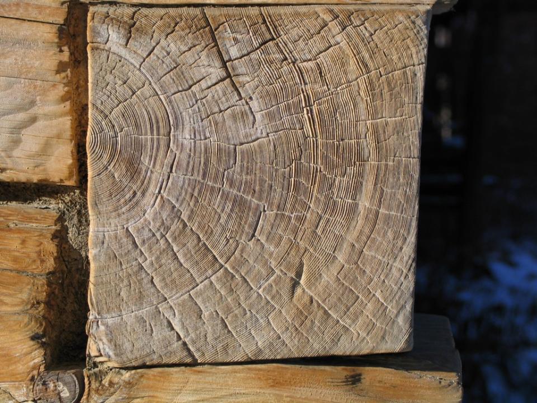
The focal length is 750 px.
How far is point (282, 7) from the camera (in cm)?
37.5
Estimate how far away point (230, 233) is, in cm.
38.0
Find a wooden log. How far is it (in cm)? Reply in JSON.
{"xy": [253, 181], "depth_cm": 37.6}
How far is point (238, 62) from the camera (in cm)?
37.1
